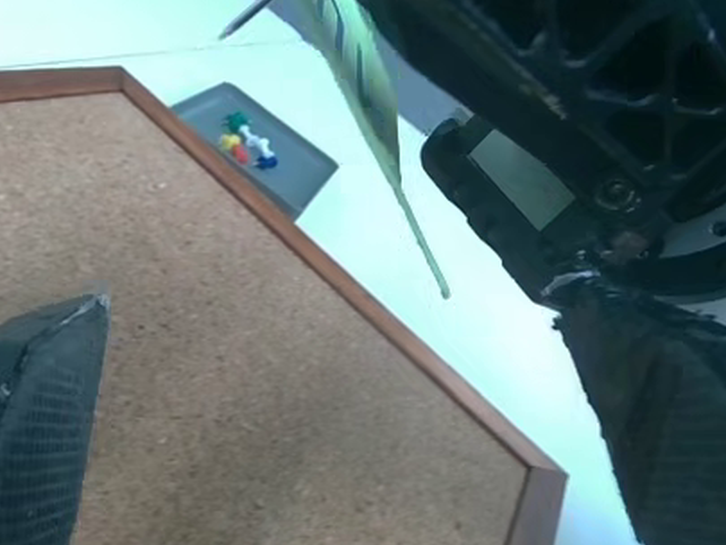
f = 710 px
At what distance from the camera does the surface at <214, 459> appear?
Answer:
Around 20.7 cm.
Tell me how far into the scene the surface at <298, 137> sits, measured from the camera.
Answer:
Around 44.9 cm.
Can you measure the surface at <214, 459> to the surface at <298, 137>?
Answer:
Around 28.0 cm.
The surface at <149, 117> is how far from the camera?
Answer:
Around 33.8 cm.
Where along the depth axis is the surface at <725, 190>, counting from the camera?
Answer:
Around 10.6 cm.
